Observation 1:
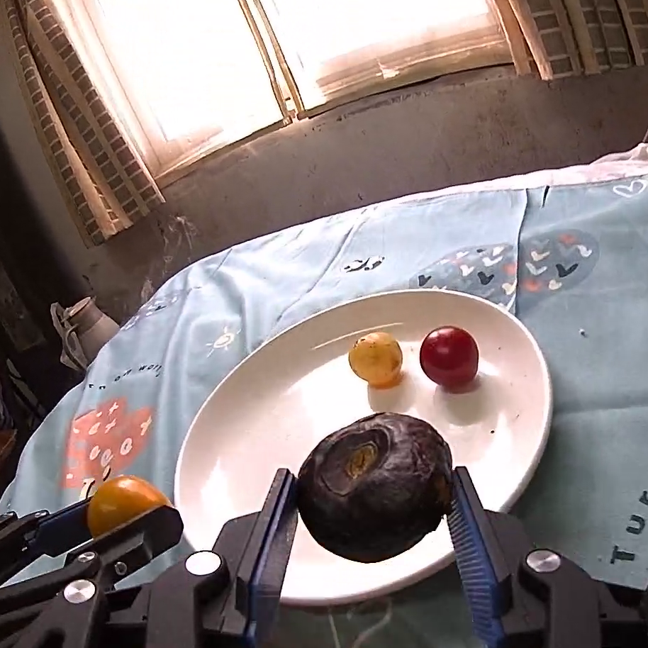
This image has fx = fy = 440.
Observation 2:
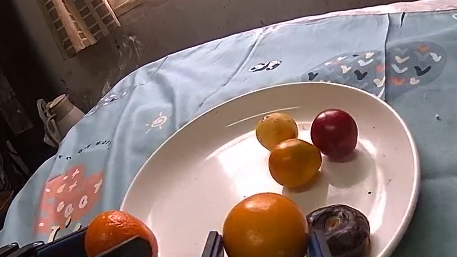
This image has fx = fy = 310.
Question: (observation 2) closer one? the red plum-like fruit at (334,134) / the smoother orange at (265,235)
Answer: the smoother orange

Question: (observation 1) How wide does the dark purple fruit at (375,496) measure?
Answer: around 45 mm

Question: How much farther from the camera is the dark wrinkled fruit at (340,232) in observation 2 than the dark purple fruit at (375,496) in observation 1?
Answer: 70 mm

